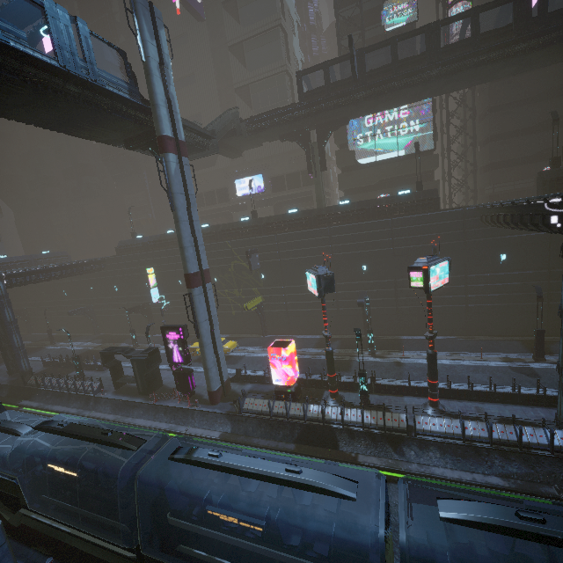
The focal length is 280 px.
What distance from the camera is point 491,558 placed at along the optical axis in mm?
7160

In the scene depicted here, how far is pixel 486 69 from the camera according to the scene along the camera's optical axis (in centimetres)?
2381

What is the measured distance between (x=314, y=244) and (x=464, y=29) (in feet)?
77.0

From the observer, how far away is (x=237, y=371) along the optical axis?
78.6 feet

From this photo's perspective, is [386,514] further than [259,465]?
No

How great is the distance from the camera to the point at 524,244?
23922mm

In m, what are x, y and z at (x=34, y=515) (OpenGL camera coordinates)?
(-10.36, -9.84, -11.82)

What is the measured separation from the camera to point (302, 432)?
17.9 metres

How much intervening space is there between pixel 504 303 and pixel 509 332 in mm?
2876

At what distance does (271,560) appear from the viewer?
9414 mm

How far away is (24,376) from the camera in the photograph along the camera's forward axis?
31953 mm

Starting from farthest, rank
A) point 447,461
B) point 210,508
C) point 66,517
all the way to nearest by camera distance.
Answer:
1. point 447,461
2. point 66,517
3. point 210,508

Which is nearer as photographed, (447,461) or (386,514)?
(386,514)

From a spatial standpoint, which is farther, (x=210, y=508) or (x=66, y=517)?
(x=66, y=517)

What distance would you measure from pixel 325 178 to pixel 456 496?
150 ft

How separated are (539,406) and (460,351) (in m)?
7.73

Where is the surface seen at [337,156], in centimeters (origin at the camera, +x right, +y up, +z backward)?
(744, 1669, -3747)

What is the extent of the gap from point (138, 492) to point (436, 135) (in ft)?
135

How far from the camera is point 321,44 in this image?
7131 centimetres

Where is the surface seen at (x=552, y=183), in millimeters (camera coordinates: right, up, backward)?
(21797, 7878, -22609)

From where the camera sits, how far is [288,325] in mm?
33562

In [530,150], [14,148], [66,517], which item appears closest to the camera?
[66,517]

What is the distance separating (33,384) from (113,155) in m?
41.0
